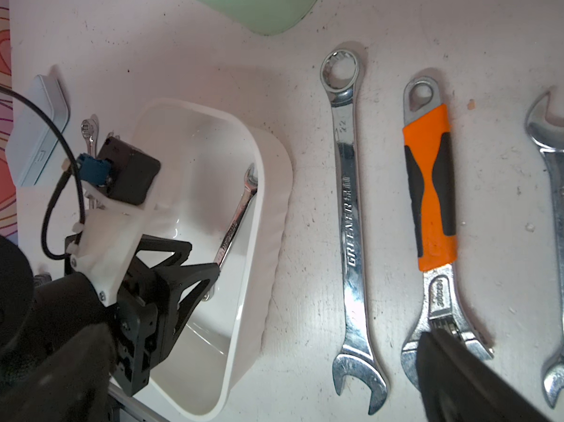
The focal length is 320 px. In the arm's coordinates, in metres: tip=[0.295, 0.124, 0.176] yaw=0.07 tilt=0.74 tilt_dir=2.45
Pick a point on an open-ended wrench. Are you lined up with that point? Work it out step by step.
Open-ended wrench: at (353, 362)
Spot straight below the gripper: (400, 244)
Error right in the picture ~ -0.035 m
Error up in the picture ~ -0.091 m
Picture right, in the arm's axes = (cos(yaw), sin(yaw)) = (cos(0.07), sin(0.07)) = (0.998, 0.070)
Picture up, in the arm's axes = (-sin(yaw), cos(yaw)) = (-0.070, 0.998)
Move = error right * picture right + error up * picture up = -0.035 * (0.998, 0.070) + (-0.091) * (-0.070, 0.998) = (-0.029, -0.093) m
Goal = tip + move = (0.295, 0.124) + (-0.029, -0.093) = (0.266, 0.031) m
Length of the move = sqrt((-0.029)**2 + (-0.093)**2) = 0.097 m
Lined up (within 0.02 m)? 0.097 >= 0.02, so no
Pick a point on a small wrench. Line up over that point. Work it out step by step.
Small wrench: at (426, 132)
Spot straight below the gripper: (400, 244)
Error right in the picture ~ 0.019 m
Error up in the picture ~ 0.075 m
Picture right, in the arm's axes = (cos(yaw), sin(yaw)) = (cos(0.07), sin(0.07)) = (0.998, 0.070)
Picture up, in the arm's axes = (-sin(yaw), cos(yaw)) = (-0.070, 0.998)
Move = error right * picture right + error up * picture up = 0.019 * (0.998, 0.070) + 0.075 * (-0.070, 0.998) = (0.014, 0.076) m
Goal = tip + move = (0.295, 0.124) + (0.014, 0.076) = (0.309, 0.200) m
Length of the move = sqrt(0.014**2 + 0.076**2) = 0.077 m
Lined up already (within 0.02 m)? 0.077 >= 0.02, so no
